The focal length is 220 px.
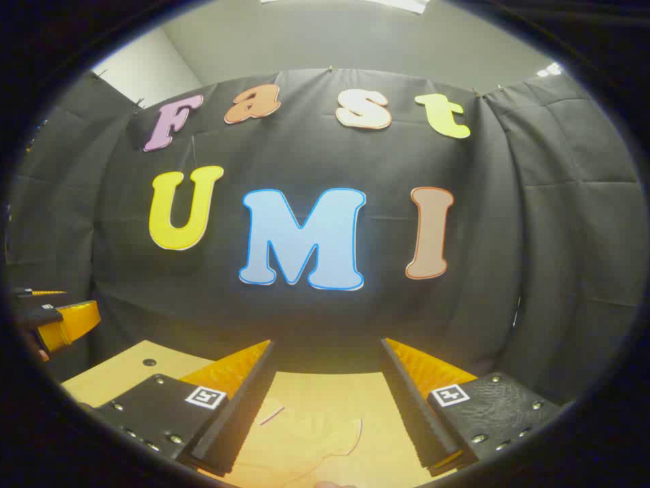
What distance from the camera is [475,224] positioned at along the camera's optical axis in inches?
23.58

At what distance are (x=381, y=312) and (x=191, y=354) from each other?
69.4 cm

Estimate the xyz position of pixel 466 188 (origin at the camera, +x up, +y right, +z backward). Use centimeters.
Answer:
(22.4, 48.8, -61.4)

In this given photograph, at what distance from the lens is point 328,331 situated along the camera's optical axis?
23.22 inches

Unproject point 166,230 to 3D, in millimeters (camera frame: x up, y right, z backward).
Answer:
(58, -547, -600)

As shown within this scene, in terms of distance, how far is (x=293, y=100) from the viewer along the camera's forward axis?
664 mm

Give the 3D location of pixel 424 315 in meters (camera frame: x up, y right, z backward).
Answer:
(-0.254, 0.314, -0.596)

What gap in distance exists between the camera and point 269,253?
0.584 meters

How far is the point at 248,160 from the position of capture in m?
0.636

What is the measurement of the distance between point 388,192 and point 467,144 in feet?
1.488

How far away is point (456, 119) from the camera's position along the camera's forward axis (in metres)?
0.638

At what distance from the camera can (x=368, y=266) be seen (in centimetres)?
59.1

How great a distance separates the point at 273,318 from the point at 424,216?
0.566 meters

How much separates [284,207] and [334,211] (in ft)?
0.469

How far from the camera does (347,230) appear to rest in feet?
1.921

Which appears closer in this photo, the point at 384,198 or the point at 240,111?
the point at 384,198

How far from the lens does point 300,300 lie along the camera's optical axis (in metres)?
0.587

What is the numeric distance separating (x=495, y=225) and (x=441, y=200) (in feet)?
0.802

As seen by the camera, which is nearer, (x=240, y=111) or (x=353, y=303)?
(x=353, y=303)

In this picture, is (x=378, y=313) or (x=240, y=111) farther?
(x=240, y=111)

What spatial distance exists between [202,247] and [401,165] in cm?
68.9
